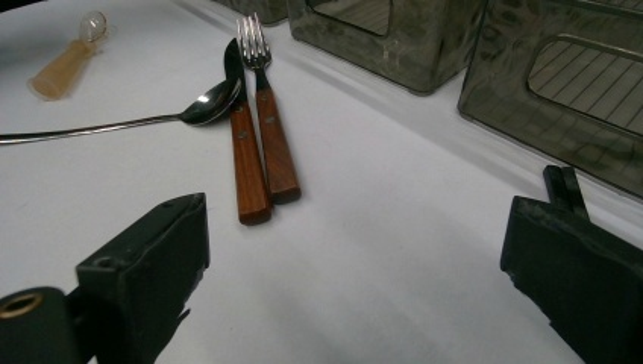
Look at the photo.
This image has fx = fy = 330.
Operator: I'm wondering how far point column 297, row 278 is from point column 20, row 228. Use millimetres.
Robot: 161 mm.
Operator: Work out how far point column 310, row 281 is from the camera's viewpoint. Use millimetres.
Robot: 145 mm.
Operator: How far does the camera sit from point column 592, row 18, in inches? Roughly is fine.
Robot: 5 in.
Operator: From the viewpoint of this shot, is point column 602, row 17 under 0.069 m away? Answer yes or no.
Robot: No.
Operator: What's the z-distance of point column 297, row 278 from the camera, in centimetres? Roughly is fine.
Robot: 15 cm.
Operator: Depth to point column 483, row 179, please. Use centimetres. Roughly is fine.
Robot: 17 cm.
